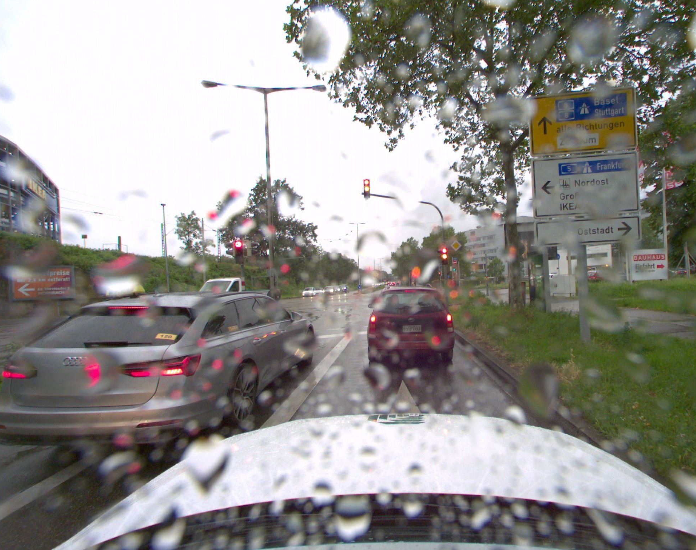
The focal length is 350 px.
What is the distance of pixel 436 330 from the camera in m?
6.00

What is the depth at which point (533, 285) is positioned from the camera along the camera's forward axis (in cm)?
653

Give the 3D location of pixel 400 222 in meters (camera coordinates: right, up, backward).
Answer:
(2.68, 2.56, -16.90)

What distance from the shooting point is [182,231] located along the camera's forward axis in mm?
50326

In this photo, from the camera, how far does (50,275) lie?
33.1 m

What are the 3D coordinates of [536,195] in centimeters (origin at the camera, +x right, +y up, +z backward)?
(373, 155, -642)

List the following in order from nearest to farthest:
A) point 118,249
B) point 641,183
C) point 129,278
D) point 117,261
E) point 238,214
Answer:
point 641,183, point 129,278, point 117,261, point 118,249, point 238,214

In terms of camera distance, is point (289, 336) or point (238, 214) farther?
point (238, 214)

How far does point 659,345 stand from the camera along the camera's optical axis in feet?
17.6

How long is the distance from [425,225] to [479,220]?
31.9 ft

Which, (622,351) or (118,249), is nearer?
(622,351)

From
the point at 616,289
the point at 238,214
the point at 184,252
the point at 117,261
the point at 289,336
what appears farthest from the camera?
the point at 238,214

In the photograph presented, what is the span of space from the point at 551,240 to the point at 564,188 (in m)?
1.01

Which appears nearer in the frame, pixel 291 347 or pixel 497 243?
pixel 291 347

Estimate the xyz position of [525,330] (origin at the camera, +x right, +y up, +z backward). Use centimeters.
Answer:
(432, -132, -787)

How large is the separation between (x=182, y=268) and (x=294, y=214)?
25.3 m

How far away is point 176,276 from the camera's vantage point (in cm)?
4689

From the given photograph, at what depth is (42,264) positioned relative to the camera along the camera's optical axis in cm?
3321

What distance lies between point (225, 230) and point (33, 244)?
118 feet

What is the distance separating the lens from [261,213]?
6398 cm

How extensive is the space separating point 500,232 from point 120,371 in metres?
6.44

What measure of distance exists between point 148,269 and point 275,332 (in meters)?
44.9

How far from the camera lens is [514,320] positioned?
8186mm
